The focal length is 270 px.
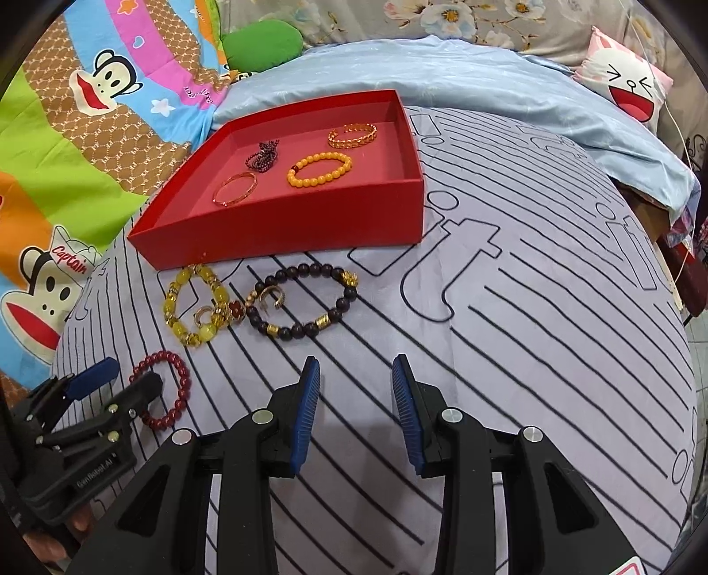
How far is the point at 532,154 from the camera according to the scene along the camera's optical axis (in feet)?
0.773

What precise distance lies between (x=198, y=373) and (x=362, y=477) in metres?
0.119

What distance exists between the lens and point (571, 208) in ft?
0.590

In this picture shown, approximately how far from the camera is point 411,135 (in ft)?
0.560

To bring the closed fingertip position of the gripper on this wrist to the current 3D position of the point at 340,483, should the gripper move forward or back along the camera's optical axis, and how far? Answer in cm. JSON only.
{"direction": "back", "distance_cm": 2.0}

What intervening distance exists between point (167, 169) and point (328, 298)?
450 mm

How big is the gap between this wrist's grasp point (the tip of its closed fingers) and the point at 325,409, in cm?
2.7

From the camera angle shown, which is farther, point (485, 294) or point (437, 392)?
point (485, 294)

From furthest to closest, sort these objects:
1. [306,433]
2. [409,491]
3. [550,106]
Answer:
1. [550,106]
2. [409,491]
3. [306,433]

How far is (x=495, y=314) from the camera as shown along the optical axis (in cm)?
14.3

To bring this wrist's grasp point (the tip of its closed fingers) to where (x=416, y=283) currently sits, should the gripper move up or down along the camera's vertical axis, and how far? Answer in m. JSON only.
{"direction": "up", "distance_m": 0.045}

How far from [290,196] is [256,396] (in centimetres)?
11.4

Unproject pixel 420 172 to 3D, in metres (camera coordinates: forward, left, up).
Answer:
(0.140, -0.037, 0.071)

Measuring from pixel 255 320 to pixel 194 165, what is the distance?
229mm

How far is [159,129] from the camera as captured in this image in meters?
0.375

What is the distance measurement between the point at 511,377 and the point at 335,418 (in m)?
0.093

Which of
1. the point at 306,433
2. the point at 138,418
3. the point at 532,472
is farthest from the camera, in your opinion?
the point at 138,418

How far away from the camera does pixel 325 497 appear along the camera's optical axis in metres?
0.106

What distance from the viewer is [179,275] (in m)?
0.197

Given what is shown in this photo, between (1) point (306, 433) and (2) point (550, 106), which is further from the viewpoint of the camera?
(2) point (550, 106)

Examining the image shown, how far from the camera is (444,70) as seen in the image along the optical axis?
0.392 m

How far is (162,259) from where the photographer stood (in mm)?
196

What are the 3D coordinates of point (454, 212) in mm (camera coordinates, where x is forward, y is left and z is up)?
(194, -76, 65)

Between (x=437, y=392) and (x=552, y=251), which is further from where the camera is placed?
(x=552, y=251)

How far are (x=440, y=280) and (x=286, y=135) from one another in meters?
0.306

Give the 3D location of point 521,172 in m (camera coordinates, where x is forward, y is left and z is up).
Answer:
(0.215, -0.164, 0.124)

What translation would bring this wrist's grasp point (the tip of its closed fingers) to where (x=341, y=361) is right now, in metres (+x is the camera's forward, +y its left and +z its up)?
(0.016, 0.008, 0.002)
